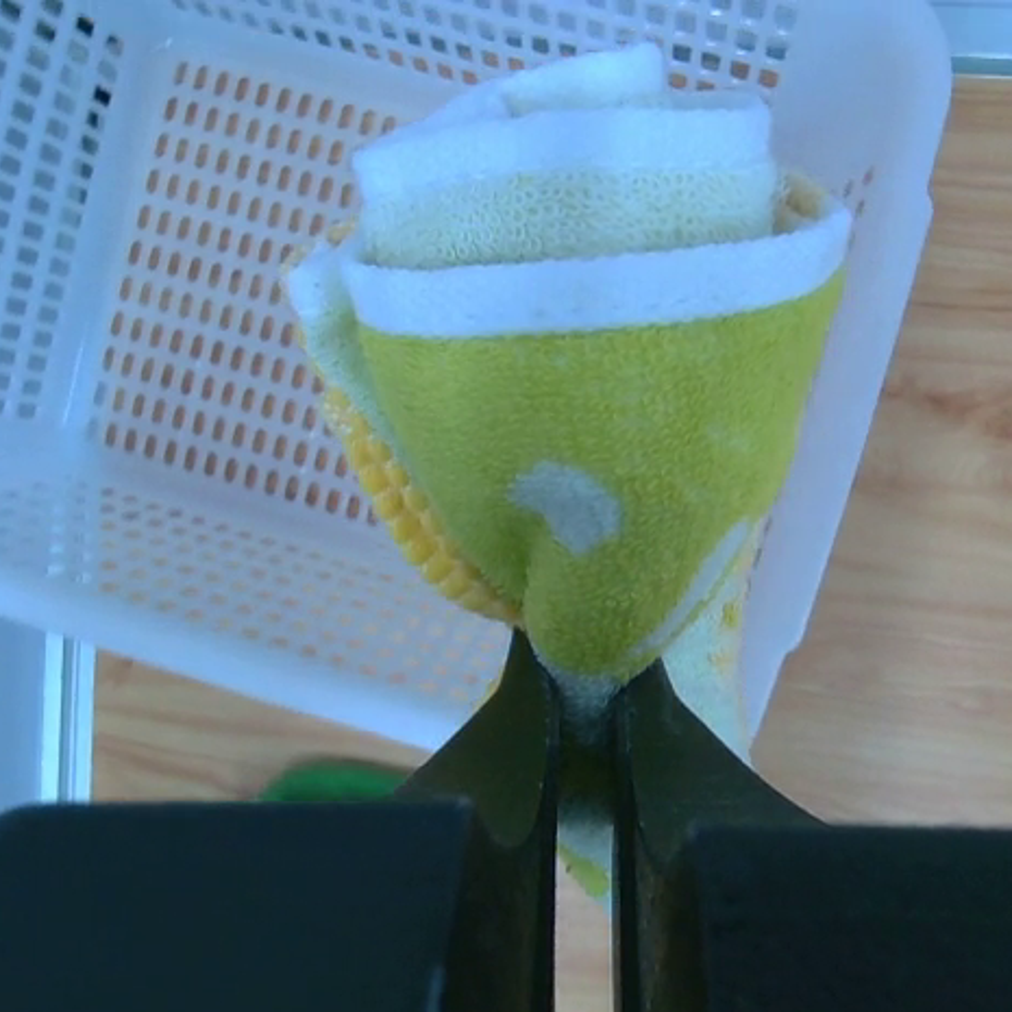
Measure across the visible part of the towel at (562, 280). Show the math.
Real size ≈ 7.3 cm
Edges: (495, 616), (609, 53)
Size in pixels = √((609 - 495)² + (616 - 53)²) = 574 px
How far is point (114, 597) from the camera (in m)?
0.29
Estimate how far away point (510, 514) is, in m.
0.10
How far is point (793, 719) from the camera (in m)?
0.36
